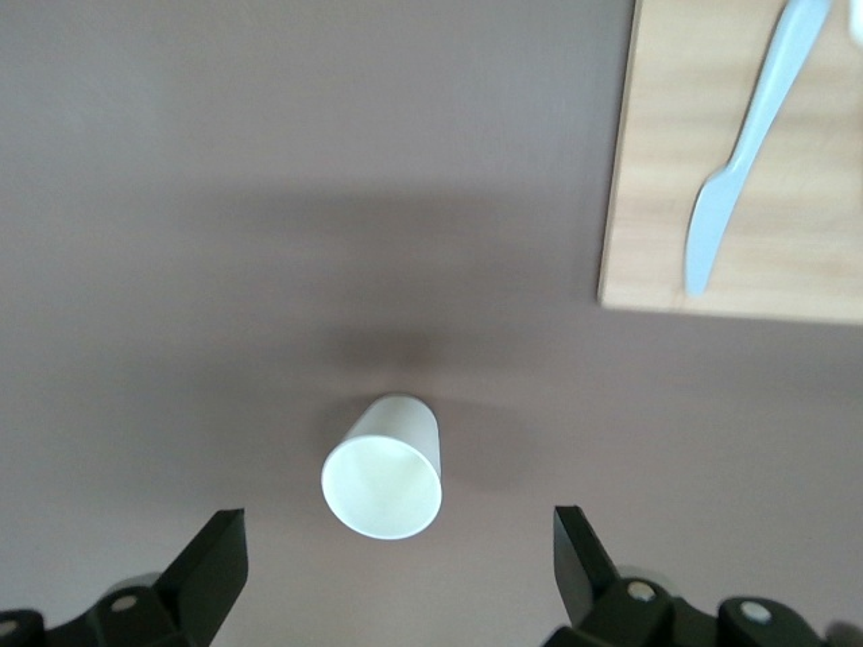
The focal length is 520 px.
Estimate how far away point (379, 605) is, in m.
0.466
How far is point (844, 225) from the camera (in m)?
0.320
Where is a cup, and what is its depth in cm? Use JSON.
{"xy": [406, 492], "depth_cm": 34.0}
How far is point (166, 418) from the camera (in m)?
0.425
